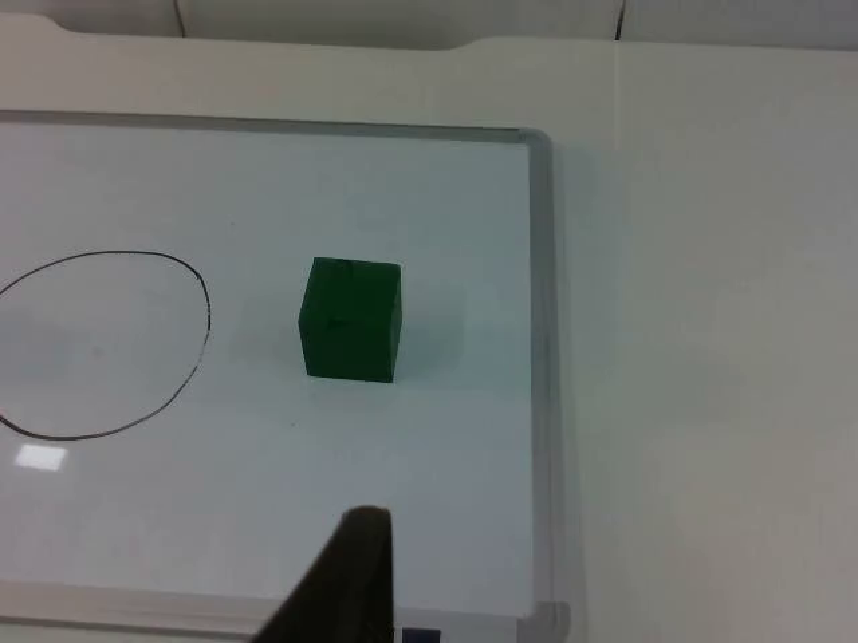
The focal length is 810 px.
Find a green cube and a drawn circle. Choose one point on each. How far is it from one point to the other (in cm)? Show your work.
Green cube: at (350, 322), depth ~ 42.9 cm
Drawn circle: at (105, 328), depth ~ 49.6 cm
Difference across the image ~ 15.4 cm
Depth difference = 49.6 - 42.9 = 6.7 cm
Straight-line distance = sqrt(difference across the image**2 + depth difference**2) = sqrt(15.4**2 + 6.7**2) = 16.8 cm
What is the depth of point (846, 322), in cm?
49.8
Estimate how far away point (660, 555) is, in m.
0.403
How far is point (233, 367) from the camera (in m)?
0.476
